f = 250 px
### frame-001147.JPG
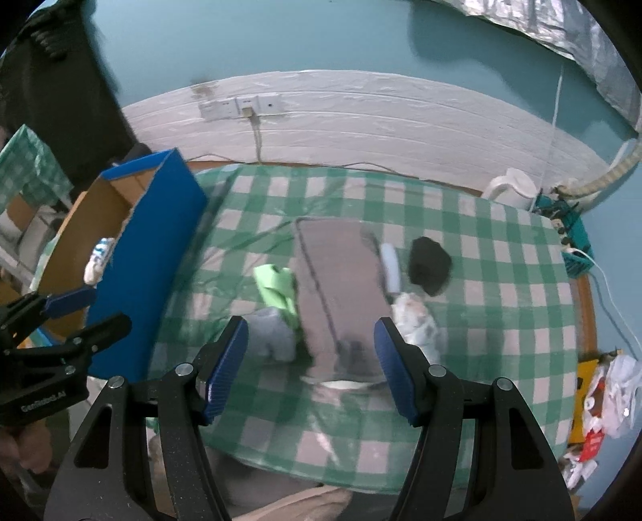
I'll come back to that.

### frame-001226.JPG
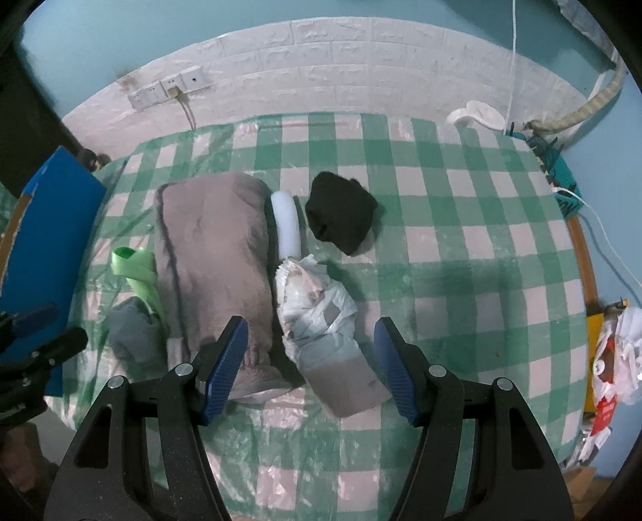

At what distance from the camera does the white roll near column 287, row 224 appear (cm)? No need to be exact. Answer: 21 cm.
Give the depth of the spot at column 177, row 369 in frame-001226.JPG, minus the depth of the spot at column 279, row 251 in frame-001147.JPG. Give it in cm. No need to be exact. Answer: -25 cm.
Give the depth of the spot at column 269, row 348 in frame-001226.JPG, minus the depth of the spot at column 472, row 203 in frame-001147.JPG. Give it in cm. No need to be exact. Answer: -16 cm.
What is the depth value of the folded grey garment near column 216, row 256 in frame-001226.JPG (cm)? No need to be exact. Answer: 18 cm.
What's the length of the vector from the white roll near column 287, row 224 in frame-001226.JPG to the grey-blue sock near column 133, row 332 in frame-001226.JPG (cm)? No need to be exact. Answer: 16 cm.
